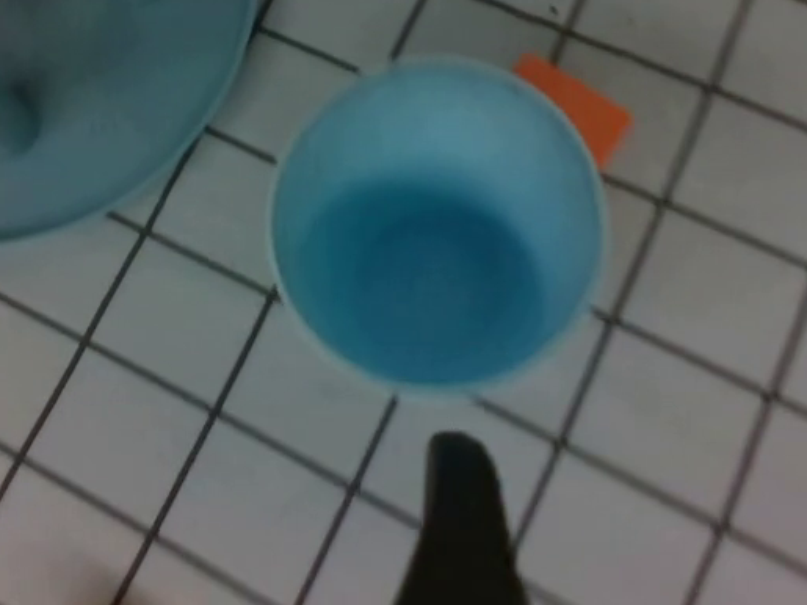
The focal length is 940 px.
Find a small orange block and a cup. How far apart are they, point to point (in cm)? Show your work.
Small orange block: pixel (602, 123), depth ≈ 31.1 cm
Cup: pixel (439, 229), depth ≈ 30.9 cm
Gap in the image plane ≈ 6.4 cm
Depth gap = 31.1 - 30.9 = 0.2 cm
Straight-line distance = sqrt(gap in the image plane^2 + depth gap^2) = sqrt(6.4^2 + 0.2^2) = 6.4 cm
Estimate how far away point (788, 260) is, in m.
0.299
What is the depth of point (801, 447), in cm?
28.4
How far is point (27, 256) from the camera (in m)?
0.335
